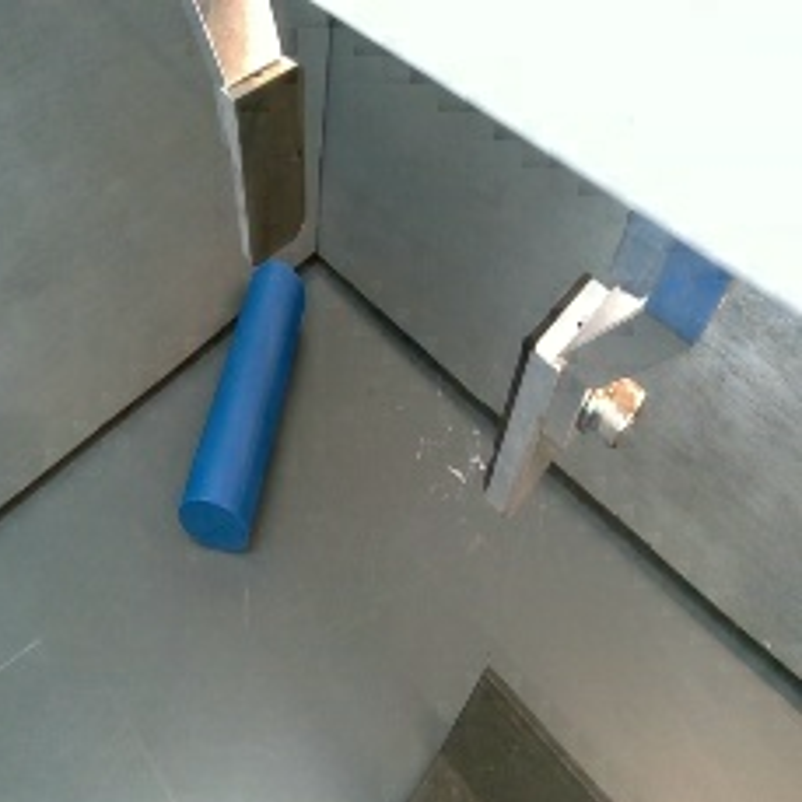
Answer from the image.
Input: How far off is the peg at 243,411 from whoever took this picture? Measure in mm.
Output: 320 mm.
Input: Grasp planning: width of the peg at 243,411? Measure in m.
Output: 0.042 m.
